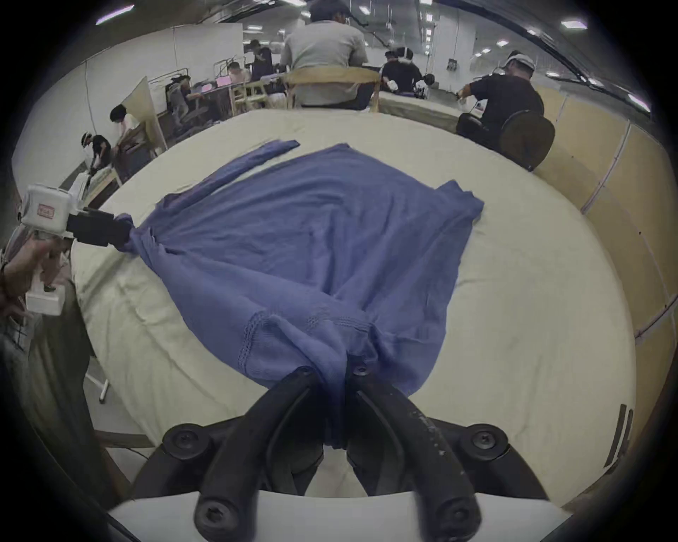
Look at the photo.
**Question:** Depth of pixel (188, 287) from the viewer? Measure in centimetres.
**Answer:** About 14.1 centimetres

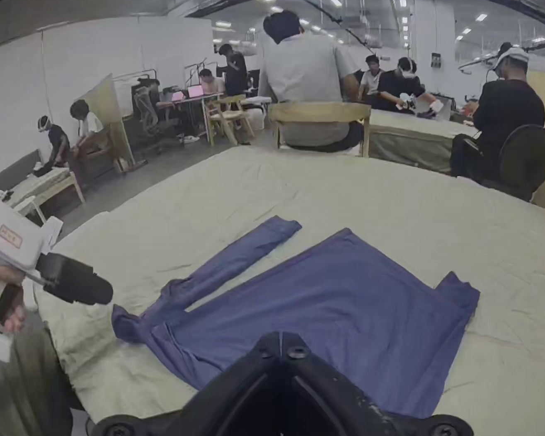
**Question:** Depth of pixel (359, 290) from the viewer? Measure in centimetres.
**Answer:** About 37.9 centimetres

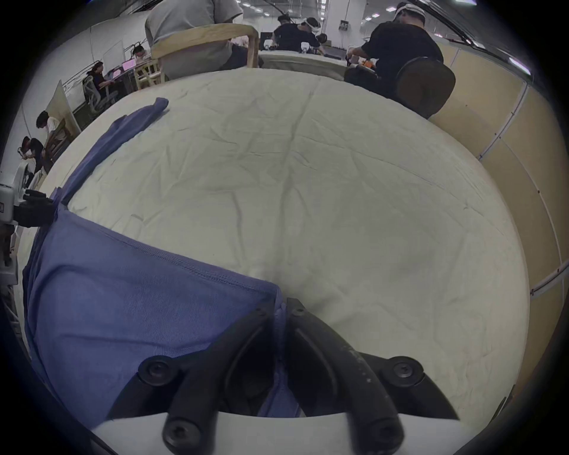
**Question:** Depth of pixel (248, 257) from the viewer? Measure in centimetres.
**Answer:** About 11.0 centimetres

